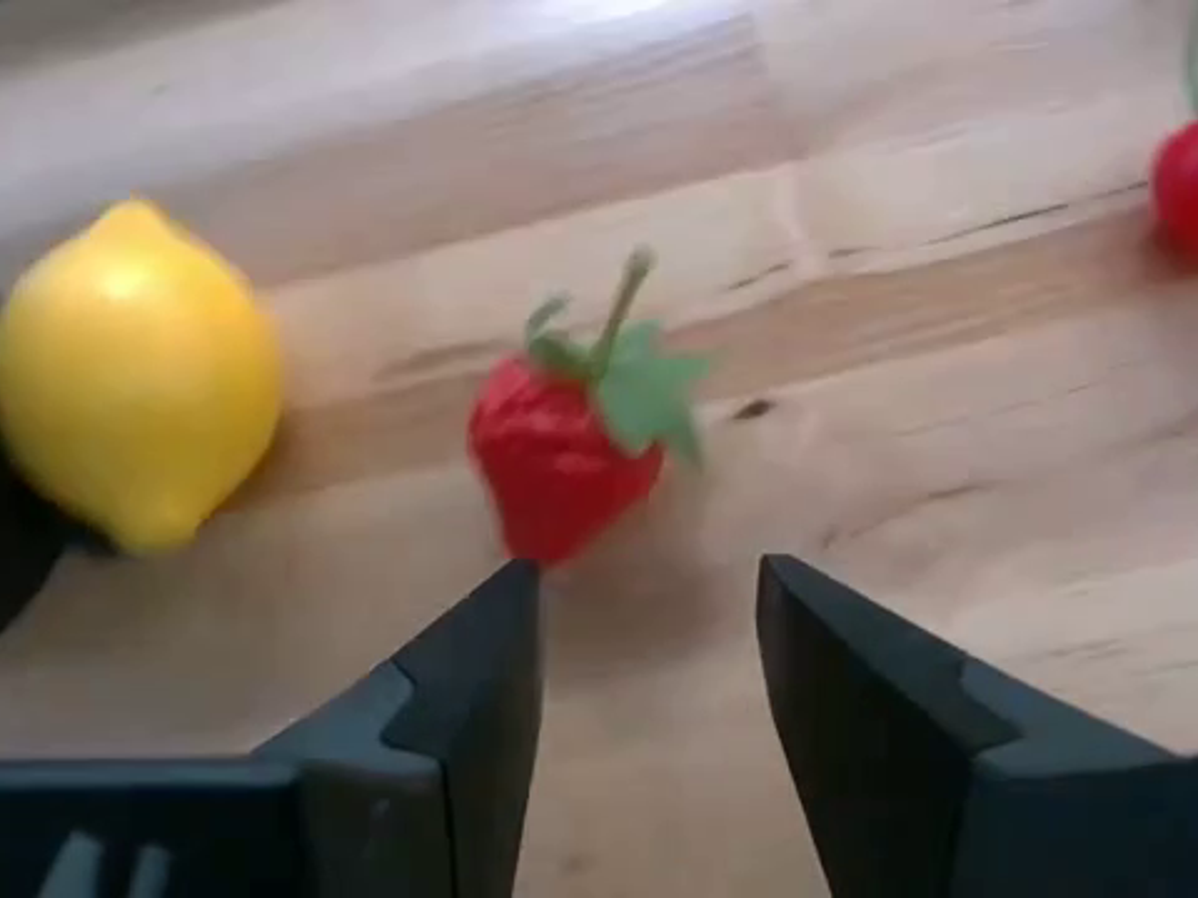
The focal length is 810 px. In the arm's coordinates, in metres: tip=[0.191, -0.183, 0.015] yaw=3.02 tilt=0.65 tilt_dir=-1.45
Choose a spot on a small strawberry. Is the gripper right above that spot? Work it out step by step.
Small strawberry: pixel (567, 450)
Going straight down, the gripper lands at: (680, 606)
Error right in the picture ≈ -0.015 m
Error up in the picture ≈ 0.022 m
Picture right, in the arm's axes = (cos(yaw), sin(yaw)) = (cos(3.02), sin(3.02)) = (-0.993, 0.121)
Picture up, in the arm's axes = (-sin(yaw), cos(yaw)) = (-0.121, -0.993)
Move = error right × picture right + error up × picture up = -0.015 × (-0.993, 0.121) + 0.022 × (-0.121, -0.993) = (0.012, -0.024) m
New position = tip + move = (0.191, -0.183) + (0.012, -0.024) = (0.203, -0.207) m
Distance to move = √(0.012² + (-0.024)²) = 0.027 m
Lined up (within 0.02 m)? 0.027 ≥ 0.02, so no
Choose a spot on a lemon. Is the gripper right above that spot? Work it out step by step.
Lemon: pixel (133, 370)
Going straight down, the gripper lands at: (680, 606)
Error right in the picture ≈ -0.082 m
Error up in the picture ≈ 0.034 m
Picture right, in the arm's axes = (cos(yaw), sin(yaw)) = (cos(3.02), sin(3.02)) = (-0.993, 0.121)
Picture up, in the arm's axes = (-sin(yaw), cos(yaw)) = (-0.121, -0.993)
Move = error right × picture right + error up × picture up = -0.082 × (-0.993, 0.121) + 0.034 × (-0.121, -0.993) = (0.077, -0.044) m
New position = tip + move = (0.191, -0.183) + (0.077, -0.044) = (0.268, -0.227) m
Distance to move = √(0.077² + (-0.044)²) = 0.089 m
Lined up (within 0.02 m)? 0.089 ≥ 0.02, so no
